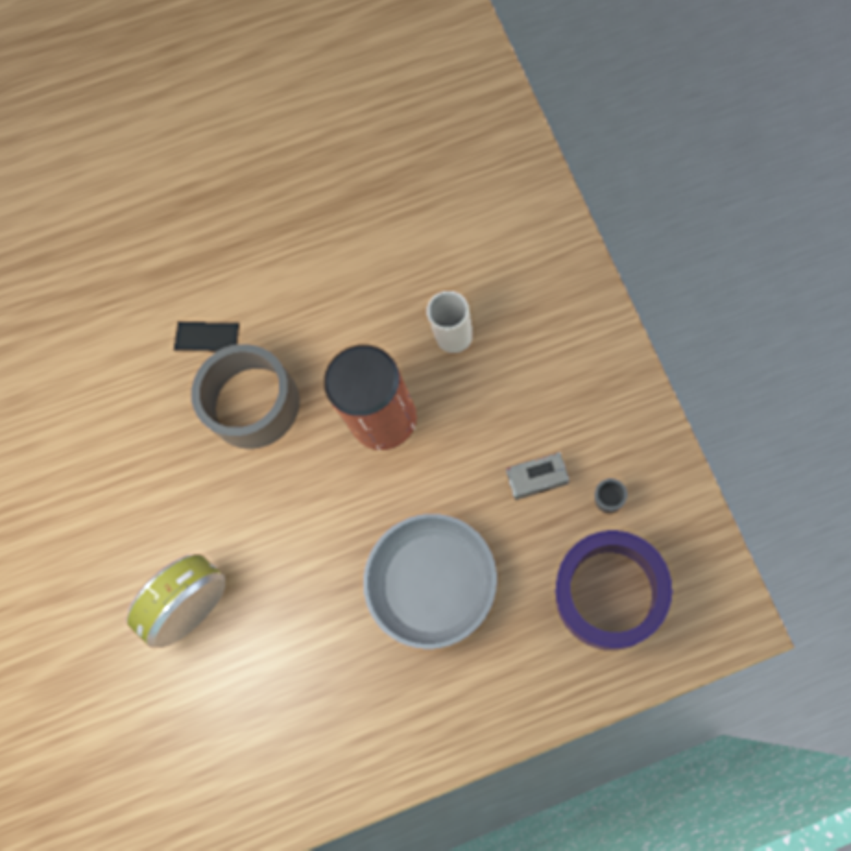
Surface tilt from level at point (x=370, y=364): 0 degrees
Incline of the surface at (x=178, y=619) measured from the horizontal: 89 degrees
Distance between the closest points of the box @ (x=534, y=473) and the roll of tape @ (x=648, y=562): 59 mm
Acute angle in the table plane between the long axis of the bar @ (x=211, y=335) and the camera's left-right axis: 4 degrees
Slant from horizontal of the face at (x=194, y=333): 0 degrees
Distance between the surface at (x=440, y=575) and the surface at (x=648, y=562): 194 mm
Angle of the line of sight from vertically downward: 18 degrees
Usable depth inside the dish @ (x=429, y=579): 24 mm
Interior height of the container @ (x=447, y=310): 63 mm
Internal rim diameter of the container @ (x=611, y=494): 24 mm
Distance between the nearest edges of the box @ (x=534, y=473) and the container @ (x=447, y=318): 133 mm
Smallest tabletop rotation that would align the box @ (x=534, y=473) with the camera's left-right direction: 15 degrees
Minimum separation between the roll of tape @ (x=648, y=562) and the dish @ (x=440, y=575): 53 mm
